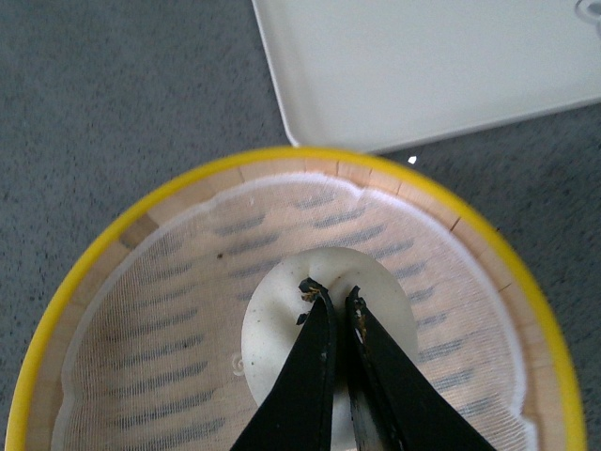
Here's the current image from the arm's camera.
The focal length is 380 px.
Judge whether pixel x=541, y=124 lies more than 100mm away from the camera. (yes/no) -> yes
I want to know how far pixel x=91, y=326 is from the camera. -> 183mm
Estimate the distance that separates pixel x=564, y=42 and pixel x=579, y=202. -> 152mm
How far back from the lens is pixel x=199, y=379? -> 184mm
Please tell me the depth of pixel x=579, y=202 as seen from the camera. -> 240mm
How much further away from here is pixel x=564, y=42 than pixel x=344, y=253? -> 196mm
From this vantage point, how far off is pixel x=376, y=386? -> 67mm
